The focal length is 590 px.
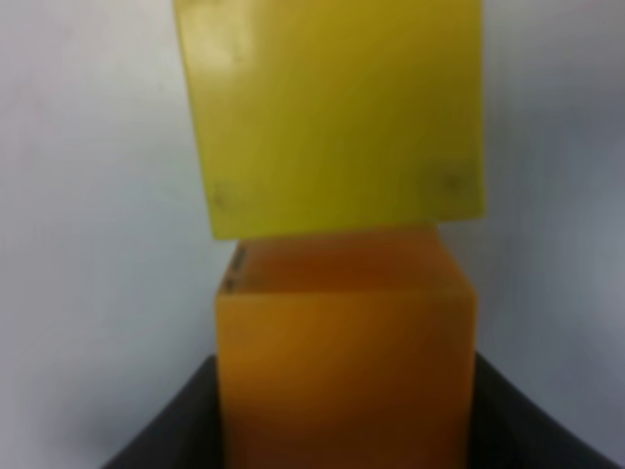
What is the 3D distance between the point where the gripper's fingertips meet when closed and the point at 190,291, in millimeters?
44

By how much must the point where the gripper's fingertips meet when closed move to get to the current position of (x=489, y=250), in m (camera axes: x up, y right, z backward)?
(0.028, 0.038, -0.021)

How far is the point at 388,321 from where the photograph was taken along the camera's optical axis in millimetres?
99

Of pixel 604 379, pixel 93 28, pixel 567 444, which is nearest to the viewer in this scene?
pixel 567 444

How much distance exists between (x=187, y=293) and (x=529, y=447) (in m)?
0.083

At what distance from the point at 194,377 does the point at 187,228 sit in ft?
0.130

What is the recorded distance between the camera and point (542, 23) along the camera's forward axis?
5.04 inches

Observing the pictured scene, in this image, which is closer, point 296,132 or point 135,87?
point 296,132

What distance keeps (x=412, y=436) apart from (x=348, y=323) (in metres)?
0.024

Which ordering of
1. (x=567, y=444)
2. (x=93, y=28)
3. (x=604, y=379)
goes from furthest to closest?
(x=604, y=379), (x=93, y=28), (x=567, y=444)

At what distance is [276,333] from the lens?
0.100m

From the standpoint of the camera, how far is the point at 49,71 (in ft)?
0.419

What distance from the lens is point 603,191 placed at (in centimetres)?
13.7

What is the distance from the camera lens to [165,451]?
91 millimetres

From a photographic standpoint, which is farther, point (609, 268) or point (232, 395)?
point (609, 268)

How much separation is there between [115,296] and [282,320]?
5.9 centimetres

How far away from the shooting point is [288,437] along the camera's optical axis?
106mm

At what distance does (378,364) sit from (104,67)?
3.35 inches

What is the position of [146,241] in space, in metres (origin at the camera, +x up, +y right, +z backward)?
(-0.001, -0.038, -0.138)

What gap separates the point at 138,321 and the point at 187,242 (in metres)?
0.024

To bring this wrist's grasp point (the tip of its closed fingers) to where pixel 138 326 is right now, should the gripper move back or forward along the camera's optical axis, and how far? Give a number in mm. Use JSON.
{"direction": "forward", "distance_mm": 24}

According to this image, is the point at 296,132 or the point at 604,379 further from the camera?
the point at 604,379

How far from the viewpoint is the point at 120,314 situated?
143 mm

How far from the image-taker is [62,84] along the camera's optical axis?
0.421ft

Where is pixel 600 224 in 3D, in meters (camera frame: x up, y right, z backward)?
(0.003, 0.068, -0.139)

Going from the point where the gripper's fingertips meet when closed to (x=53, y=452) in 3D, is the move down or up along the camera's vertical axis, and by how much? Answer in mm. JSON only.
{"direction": "down", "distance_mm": 24}

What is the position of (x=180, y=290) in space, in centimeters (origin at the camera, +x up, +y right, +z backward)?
(-1.3, -3.1, -14.1)
